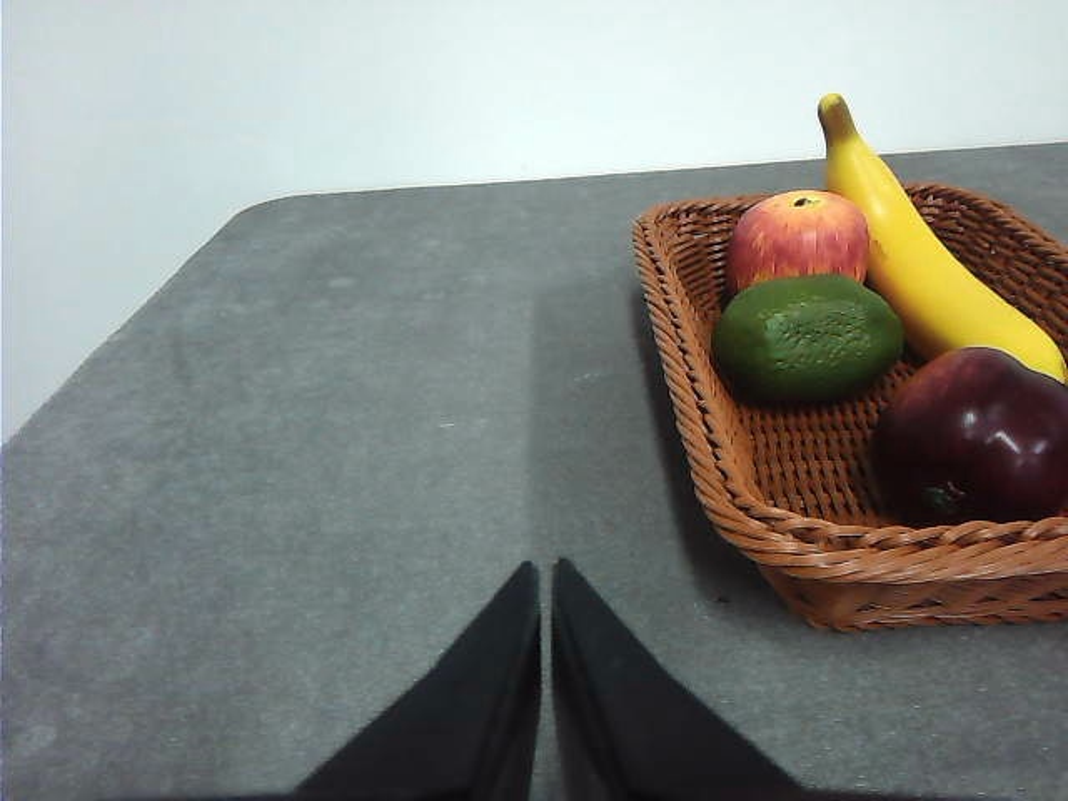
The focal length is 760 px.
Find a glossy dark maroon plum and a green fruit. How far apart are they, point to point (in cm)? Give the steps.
Glossy dark maroon plum: pixel (970, 441), depth ≈ 24.4 cm
Green fruit: pixel (810, 337), depth ≈ 31.6 cm
Offset in the image plane ≈ 4.7 cm
Depth offset = 31.6 - 24.4 = 7.2 cm
Total distance = √(offset in the image plane² + depth offset²) = √(4.7² + 7.2²) = 8.6 cm
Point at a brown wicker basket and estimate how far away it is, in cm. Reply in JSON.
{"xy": [780, 474], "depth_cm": 30.8}
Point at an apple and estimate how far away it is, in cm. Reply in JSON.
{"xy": [803, 232], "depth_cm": 36.3}
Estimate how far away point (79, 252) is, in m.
0.72
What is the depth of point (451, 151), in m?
0.69
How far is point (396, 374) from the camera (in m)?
0.42
